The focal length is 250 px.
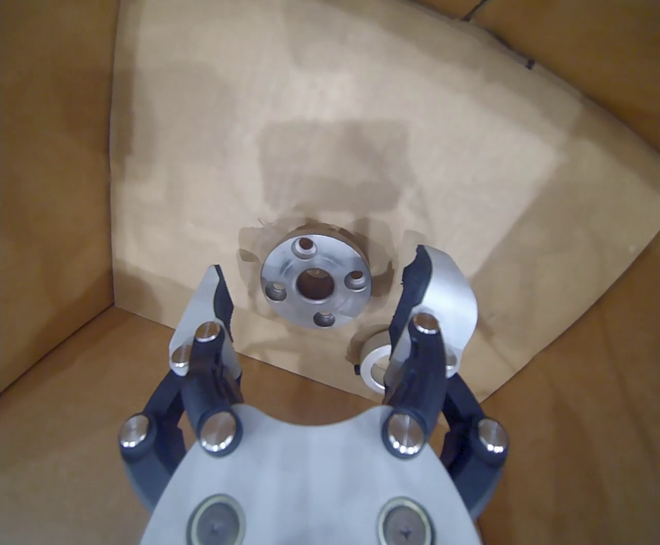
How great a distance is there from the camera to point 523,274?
12.8 cm

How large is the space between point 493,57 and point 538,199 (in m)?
0.07

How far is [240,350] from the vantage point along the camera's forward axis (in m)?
0.18

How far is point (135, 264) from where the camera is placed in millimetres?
159

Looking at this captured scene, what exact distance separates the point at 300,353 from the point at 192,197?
0.12 m

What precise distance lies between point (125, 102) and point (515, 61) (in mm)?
176

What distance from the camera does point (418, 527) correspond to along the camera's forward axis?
43mm

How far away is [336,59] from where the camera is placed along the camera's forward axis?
0.10 metres

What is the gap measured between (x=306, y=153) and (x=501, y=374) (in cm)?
19.3

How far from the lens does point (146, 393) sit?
139 mm

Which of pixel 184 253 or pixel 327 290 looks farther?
pixel 184 253

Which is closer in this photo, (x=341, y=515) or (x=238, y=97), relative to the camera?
(x=341, y=515)

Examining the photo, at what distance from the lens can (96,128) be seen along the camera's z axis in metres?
0.12

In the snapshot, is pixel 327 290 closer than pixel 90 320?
Yes

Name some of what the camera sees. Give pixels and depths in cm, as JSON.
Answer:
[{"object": "box", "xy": [51, 154], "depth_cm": 9.9}]

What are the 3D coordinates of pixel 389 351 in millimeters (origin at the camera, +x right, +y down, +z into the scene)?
(43, 54, 148)

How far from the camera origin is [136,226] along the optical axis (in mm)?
146

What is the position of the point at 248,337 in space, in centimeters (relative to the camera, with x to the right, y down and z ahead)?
(-5.1, 5.3, 17.6)
